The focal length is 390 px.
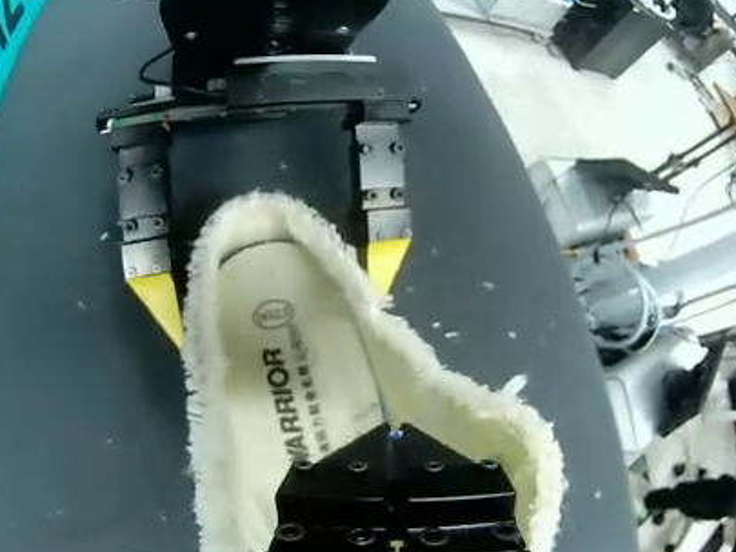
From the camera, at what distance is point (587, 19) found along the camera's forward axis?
138.0cm

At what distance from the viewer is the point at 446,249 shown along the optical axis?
0.215 meters

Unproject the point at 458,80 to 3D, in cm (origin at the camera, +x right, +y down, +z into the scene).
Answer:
(6.9, -15.6, 27.1)

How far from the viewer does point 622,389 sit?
738 millimetres

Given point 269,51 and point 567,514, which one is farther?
point 567,514

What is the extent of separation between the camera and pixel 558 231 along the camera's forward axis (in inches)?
33.82

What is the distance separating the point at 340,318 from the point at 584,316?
176 millimetres

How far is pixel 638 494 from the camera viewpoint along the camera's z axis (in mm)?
949

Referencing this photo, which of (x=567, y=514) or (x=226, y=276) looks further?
(x=567, y=514)

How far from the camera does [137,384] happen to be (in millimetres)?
151

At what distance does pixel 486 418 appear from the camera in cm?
9.3

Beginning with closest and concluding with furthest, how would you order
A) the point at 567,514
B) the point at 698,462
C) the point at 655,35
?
the point at 567,514, the point at 698,462, the point at 655,35

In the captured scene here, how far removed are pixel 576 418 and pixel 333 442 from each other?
0.161m

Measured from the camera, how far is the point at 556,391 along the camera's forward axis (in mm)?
207

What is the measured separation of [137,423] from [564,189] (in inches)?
38.58

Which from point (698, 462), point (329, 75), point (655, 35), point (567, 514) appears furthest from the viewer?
point (655, 35)

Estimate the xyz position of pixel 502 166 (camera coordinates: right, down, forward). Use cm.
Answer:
(9.3, -7.8, 25.1)

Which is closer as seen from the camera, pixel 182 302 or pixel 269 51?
pixel 269 51

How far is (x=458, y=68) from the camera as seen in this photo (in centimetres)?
27.8

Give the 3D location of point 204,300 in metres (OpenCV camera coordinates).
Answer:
(-0.057, 0.008, 0.125)

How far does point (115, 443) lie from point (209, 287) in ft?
0.318

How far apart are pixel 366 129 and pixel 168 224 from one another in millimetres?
91

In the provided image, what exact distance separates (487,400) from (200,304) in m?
0.097
